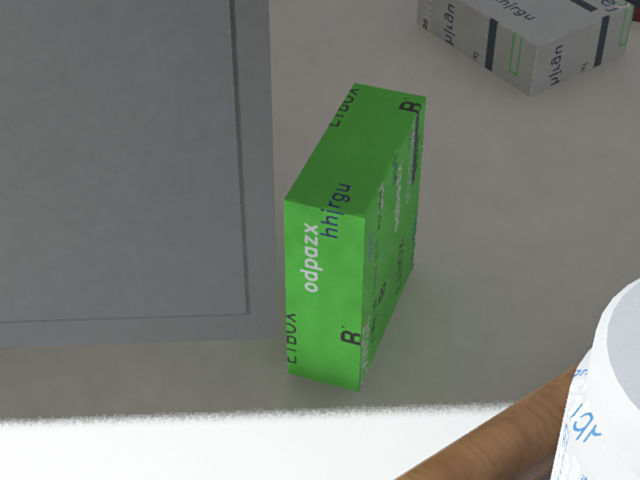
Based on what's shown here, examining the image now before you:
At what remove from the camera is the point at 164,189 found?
0.295m

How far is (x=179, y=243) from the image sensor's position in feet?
1.009

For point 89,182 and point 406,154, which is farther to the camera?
point 406,154

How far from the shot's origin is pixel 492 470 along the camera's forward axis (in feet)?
1.198

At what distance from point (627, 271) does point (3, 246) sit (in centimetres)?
26.8

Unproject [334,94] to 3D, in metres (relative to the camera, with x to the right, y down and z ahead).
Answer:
(0.007, -0.072, 0.570)

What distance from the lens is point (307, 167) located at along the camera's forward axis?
38.5 centimetres

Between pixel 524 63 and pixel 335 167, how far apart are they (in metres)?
0.209

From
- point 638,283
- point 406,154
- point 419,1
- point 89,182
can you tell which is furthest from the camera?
point 419,1

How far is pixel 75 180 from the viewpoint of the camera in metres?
0.292

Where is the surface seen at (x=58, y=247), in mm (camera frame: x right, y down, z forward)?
(-70, 2, 306)

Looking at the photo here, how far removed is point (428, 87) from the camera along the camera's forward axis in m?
0.575

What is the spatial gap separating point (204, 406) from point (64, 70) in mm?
177

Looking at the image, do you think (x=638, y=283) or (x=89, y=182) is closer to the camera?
(x=638, y=283)

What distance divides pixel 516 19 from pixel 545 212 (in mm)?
118

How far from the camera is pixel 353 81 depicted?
579 millimetres

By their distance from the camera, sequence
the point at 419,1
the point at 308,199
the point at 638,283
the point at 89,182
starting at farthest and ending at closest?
the point at 419,1, the point at 308,199, the point at 89,182, the point at 638,283

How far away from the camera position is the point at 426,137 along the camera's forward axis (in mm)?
542

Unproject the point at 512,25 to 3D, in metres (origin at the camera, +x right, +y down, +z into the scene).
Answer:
(0.094, -0.105, 0.564)

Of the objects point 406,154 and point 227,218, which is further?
point 406,154

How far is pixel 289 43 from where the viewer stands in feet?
1.990

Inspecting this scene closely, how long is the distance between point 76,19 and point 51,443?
0.189 meters

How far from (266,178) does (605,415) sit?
110 mm
